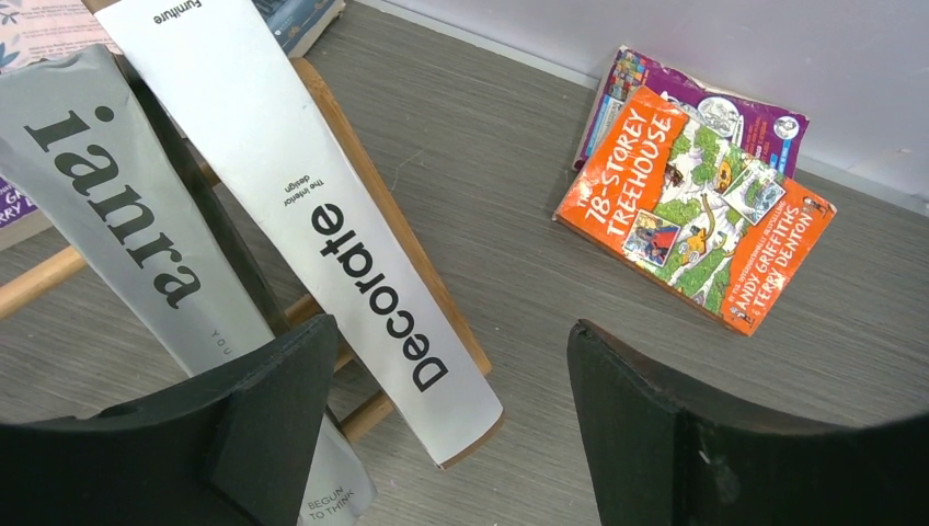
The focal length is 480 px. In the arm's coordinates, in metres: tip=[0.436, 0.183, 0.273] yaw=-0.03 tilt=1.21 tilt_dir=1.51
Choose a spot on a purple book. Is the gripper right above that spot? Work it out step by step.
Purple book: pixel (759, 126)
Where the gripper would land: (439, 352)
Offset right in the image ≈ 0.314 m
Offset up in the image ≈ 0.246 m
Image right, in the arm's axes = (cos(yaw), sin(yaw)) = (cos(-0.03), sin(-0.03)) = (1.000, -0.030)
Image up, in the arm's axes = (-sin(yaw), cos(yaw)) = (0.030, 1.000)
Move = offset right × image right + offset up × image up = 0.314 × (1.000, -0.030) + 0.246 × (0.030, 1.000) = (0.321, 0.237) m
Target = tip + move = (0.436, 0.183) + (0.321, 0.237) = (0.757, 0.420) m
Length of the move = √(0.321² + 0.237²) = 0.399 m
Lined up (within 0.02 m)? 0.399 ≥ 0.02, so no
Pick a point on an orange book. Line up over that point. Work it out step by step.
Orange book: pixel (688, 208)
Where the gripper would land: (439, 352)
Offset right in the image ≈ 0.219 m
Offset up in the image ≈ 0.149 m
Image right, in the arm's axes = (cos(yaw), sin(yaw)) = (cos(-0.03), sin(-0.03)) = (1.000, -0.030)
Image up, in the arm's axes = (-sin(yaw), cos(yaw)) = (0.030, 1.000)
Move = offset right × image right + offset up × image up = 0.219 × (1.000, -0.030) + 0.149 × (0.030, 1.000) = (0.223, 0.142) m
Target = tip + move = (0.436, 0.183) + (0.223, 0.142) = (0.659, 0.325) m
Length of the move = √(0.223² + 0.142²) = 0.264 m
Lined up to begin with (within 0.02 m)? 0.264 ≥ 0.02, so no
